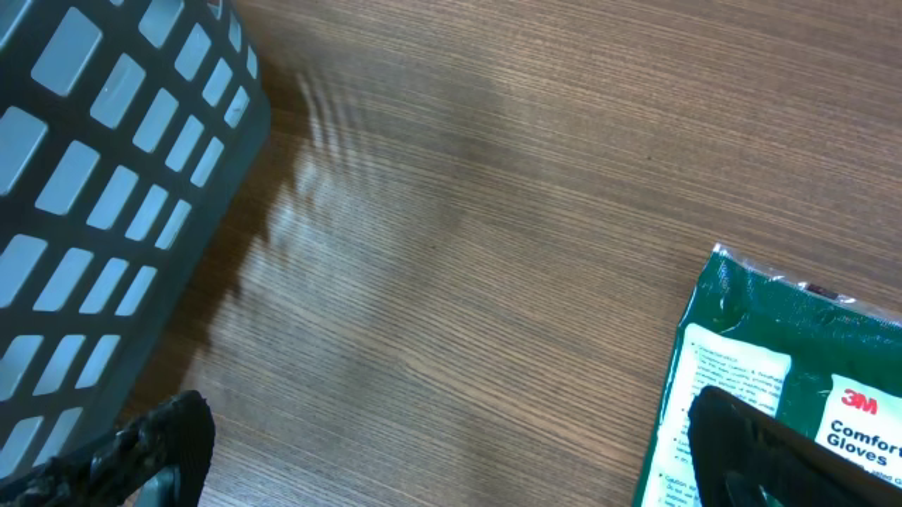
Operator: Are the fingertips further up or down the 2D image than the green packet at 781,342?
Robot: Down
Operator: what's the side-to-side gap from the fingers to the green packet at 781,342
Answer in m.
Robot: Right: 0.170 meters
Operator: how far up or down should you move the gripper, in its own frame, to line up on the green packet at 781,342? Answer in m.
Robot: Down: 0.072 meters
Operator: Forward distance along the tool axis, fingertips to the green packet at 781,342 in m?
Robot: 0.121 meters
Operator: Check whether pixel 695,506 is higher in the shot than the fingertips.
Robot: No
